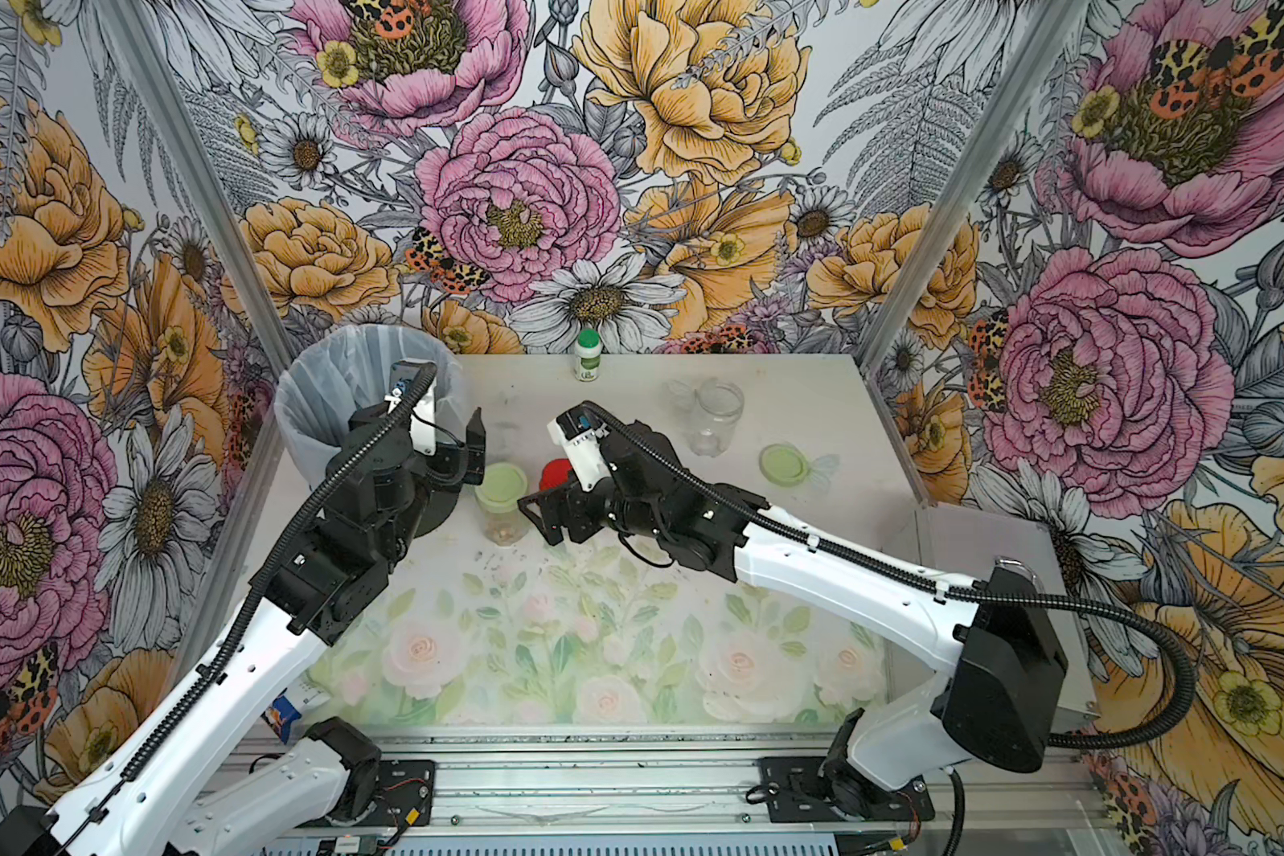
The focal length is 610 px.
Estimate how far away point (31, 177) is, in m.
0.66
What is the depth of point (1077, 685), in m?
0.69
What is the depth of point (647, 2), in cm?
80.2
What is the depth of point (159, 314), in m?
0.88
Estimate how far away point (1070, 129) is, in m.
0.80
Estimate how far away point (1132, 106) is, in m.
0.71
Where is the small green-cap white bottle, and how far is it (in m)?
(587, 365), 1.167 m
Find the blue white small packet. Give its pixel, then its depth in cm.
(280, 714), 78.6 cm
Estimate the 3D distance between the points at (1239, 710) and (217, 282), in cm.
141.6
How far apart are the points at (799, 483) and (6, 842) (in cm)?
102.8
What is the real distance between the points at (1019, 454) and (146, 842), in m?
1.07
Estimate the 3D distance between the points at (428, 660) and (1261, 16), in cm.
115.3
